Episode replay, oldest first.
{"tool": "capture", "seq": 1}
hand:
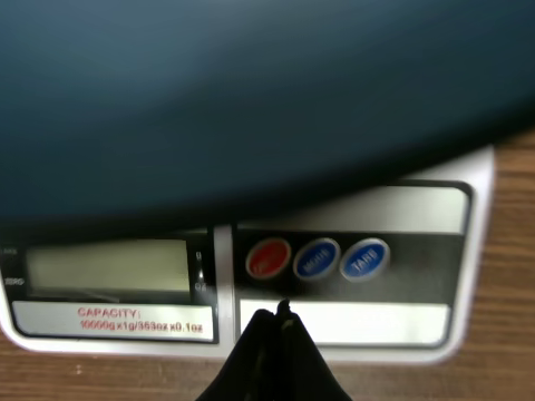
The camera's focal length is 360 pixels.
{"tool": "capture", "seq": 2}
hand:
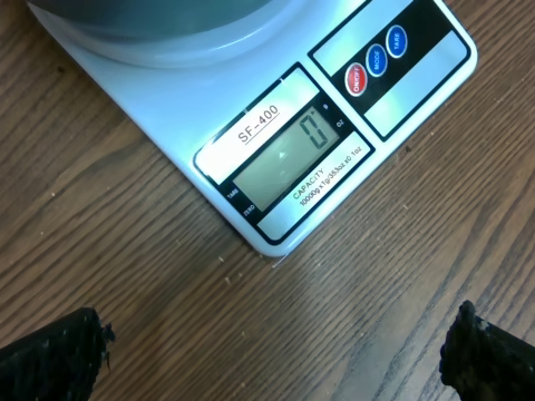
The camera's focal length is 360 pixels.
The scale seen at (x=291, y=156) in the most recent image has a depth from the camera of 166 millimetres.
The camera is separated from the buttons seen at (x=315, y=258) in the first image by 107 millimetres.
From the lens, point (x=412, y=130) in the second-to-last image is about 108 millimetres away.
